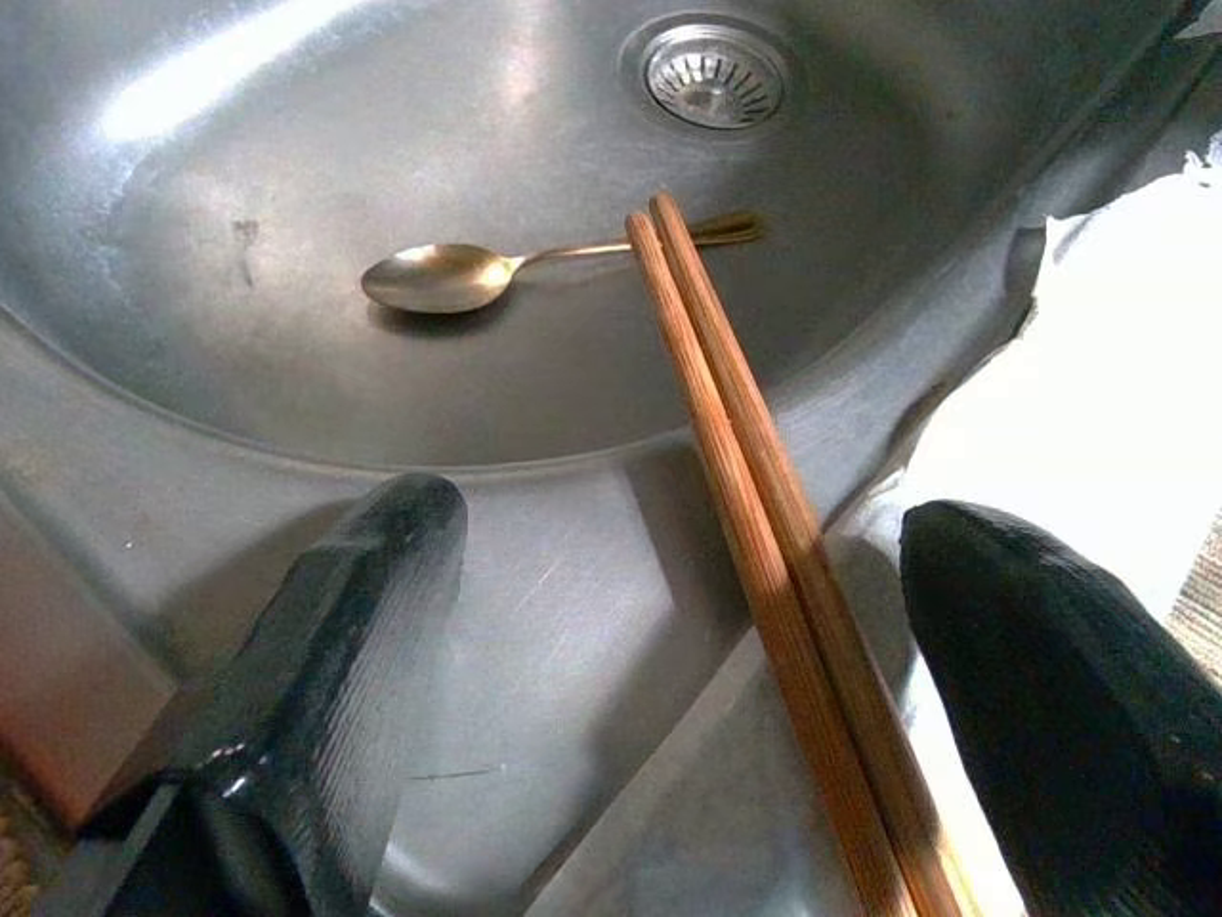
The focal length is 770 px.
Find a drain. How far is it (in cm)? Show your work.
Location: (711, 75)
Opposite edges: (646, 71), (783, 81)
Apparent span = √((783 − 646)² + (81 − 71)²) = 137 px
Real span ≈ 8.0 cm
Depth = focal length × real span ÷ apparent span = 770 × 8.0 ÷ 137 = 45.0 cm
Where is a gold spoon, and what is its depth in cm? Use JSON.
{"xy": [426, 277], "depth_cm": 35.0}
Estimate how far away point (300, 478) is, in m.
0.117
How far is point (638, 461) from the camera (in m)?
0.129
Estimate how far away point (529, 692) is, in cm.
11.0
